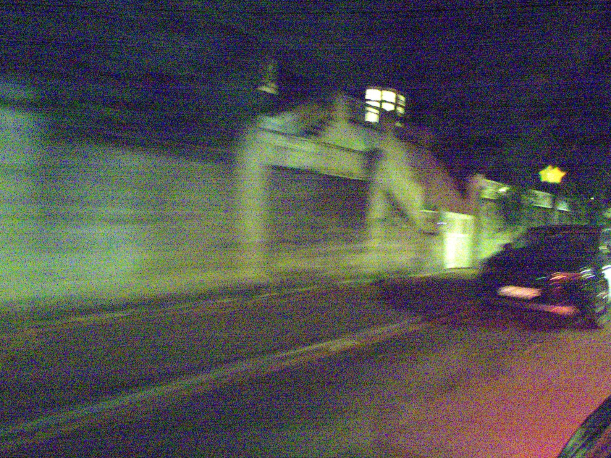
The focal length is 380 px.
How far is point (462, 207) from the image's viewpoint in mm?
13109

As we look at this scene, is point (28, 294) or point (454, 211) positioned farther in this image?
point (454, 211)

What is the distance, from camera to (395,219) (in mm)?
9722

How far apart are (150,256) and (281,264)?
8.13ft

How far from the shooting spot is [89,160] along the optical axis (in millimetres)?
5101

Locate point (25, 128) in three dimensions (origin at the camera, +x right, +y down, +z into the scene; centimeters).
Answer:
(-348, -120, 463)

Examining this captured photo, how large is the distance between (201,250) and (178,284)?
24.8 inches

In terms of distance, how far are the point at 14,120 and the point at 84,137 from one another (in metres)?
0.87

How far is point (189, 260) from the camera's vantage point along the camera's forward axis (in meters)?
6.04

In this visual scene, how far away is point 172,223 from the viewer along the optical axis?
586 centimetres

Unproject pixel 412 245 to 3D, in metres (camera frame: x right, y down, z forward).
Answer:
(2.86, 0.43, 10.19)

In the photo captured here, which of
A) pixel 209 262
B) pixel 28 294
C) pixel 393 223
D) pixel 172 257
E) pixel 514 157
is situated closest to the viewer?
pixel 28 294

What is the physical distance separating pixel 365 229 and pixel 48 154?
6317 millimetres

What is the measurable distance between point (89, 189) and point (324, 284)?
4688 mm

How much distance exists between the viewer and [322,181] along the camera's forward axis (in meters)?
8.01

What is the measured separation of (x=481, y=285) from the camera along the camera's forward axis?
6.90 meters

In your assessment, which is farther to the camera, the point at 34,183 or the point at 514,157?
the point at 514,157

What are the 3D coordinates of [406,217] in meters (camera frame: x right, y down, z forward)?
(2.64, -0.29, 9.98)

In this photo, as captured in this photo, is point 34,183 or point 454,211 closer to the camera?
point 34,183

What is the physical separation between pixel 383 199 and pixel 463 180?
17.7ft

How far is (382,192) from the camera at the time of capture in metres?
9.32

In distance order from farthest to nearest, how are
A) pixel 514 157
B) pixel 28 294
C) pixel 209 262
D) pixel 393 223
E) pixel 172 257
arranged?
1. pixel 514 157
2. pixel 393 223
3. pixel 209 262
4. pixel 172 257
5. pixel 28 294

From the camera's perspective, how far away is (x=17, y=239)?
4568mm
